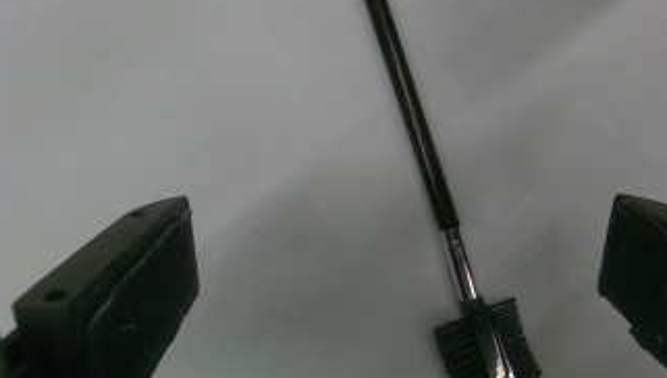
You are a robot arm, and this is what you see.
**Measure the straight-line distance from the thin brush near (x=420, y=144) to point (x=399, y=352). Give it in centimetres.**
Somewhere around 6.0 centimetres.

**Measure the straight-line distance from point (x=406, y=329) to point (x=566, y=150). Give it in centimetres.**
Somewhere around 6.8 centimetres.

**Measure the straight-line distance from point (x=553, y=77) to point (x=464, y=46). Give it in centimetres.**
Somewhere around 2.7 centimetres.

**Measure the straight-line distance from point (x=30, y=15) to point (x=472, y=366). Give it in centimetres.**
Somewhere around 16.3 centimetres.

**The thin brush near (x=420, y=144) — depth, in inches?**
5.0 inches, roughly.

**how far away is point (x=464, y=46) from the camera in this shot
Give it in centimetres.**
Point (x=464, y=46) sits about 12.5 centimetres away.

